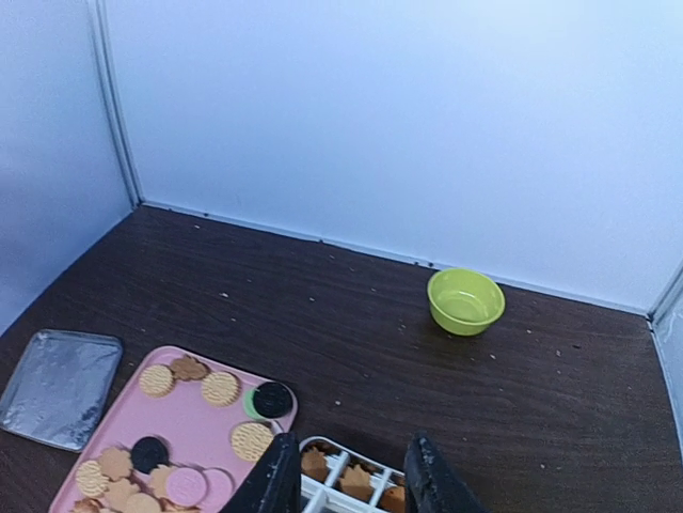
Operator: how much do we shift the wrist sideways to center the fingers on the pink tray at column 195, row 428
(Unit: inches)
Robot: About 7.1 in left, I think.
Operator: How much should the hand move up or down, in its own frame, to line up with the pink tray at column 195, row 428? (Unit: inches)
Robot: It's 9.8 in down.
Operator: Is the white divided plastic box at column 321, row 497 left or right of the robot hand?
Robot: Confirmed: left.
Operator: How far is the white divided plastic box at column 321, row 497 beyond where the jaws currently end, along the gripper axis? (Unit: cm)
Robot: 10.6 cm forward.
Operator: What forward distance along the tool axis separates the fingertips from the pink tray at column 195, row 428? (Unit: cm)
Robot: 19.3 cm more.
